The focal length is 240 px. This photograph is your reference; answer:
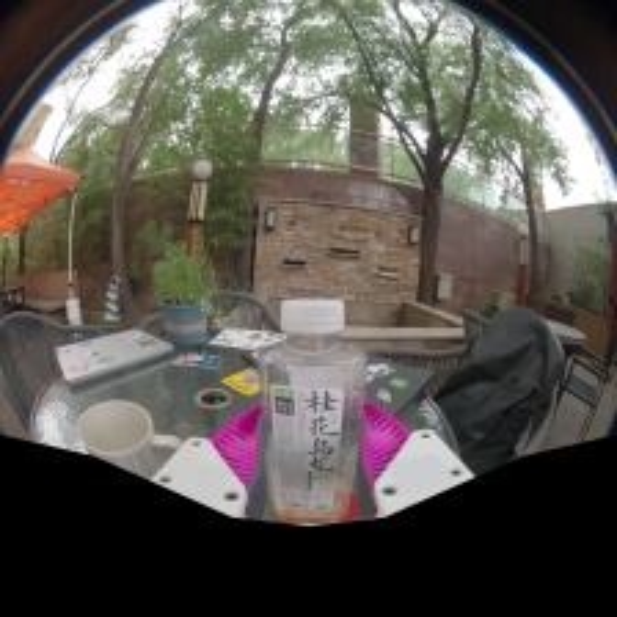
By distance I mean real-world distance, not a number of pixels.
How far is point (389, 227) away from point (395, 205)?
36.5 centimetres

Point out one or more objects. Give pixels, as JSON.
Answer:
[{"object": "dark jacket", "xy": [508, 387]}, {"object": "flat grey notebook", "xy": [111, 353]}, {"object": "round glass-topped table", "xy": [392, 422]}, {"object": "white ceramic cup", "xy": [119, 431]}]

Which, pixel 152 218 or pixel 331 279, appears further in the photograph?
pixel 331 279

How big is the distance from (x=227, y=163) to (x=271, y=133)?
97.3 cm

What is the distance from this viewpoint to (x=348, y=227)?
3107 millimetres

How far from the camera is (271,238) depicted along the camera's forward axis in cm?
299.6

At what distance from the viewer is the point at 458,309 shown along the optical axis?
11.538 ft

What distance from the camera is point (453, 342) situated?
1786 mm

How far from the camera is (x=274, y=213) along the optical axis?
2.900 m

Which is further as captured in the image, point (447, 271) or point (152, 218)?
point (447, 271)

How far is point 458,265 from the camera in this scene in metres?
3.358

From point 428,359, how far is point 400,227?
308.8cm

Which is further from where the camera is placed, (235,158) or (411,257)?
(411,257)

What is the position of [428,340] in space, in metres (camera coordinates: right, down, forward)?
(0.963, 0.269, 1.783)

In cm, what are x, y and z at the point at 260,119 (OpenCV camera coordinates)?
(-62.1, -234.1, 226.8)

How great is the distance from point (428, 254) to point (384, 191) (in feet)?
3.755

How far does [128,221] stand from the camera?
2.220m

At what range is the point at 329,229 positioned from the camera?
307.9 centimetres
